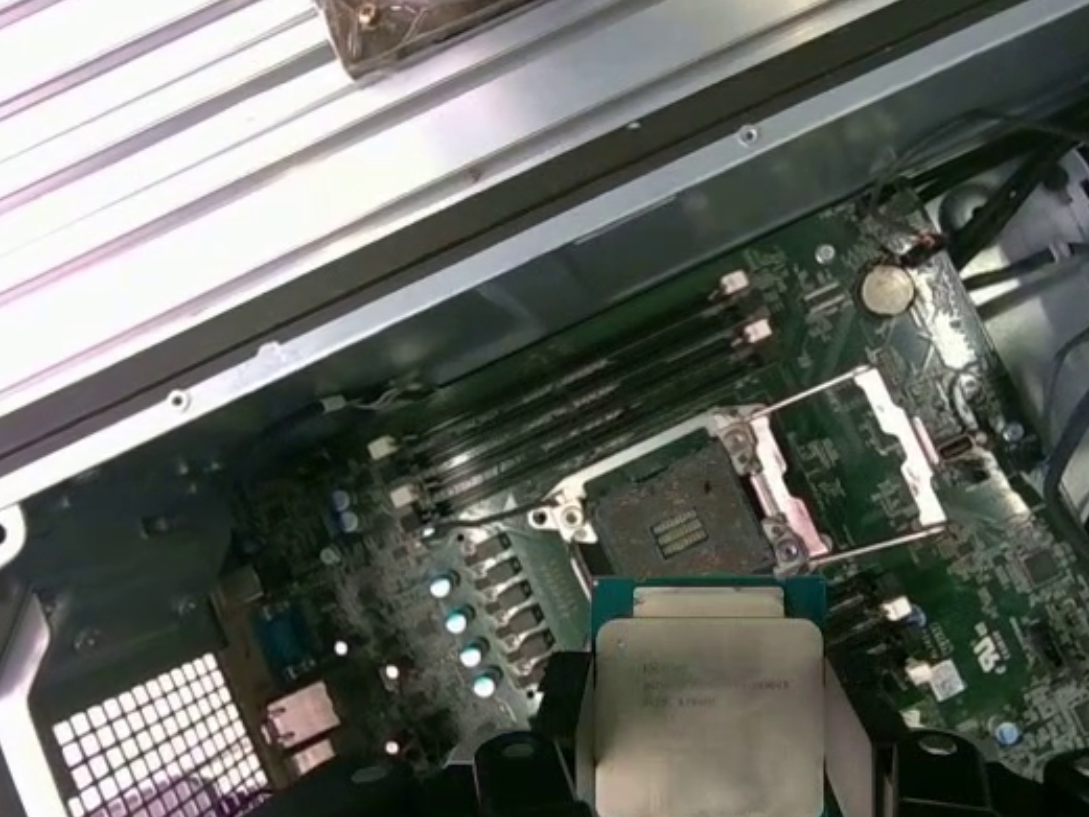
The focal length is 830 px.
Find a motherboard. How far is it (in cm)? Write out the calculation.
Position in the image: (797, 410)
Opposite edges: (264, 478), (1029, 488)
Span in the image = √((1029 - 264)² + (488 - 478)²) = 765 px
Actual span ≈ 30.0 cm
Distance = focal length · actual span / span in the image = 830 · 30.0 / 765 = 32.5 cm
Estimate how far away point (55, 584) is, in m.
0.20
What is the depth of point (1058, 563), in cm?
31.9
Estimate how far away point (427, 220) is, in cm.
18.1
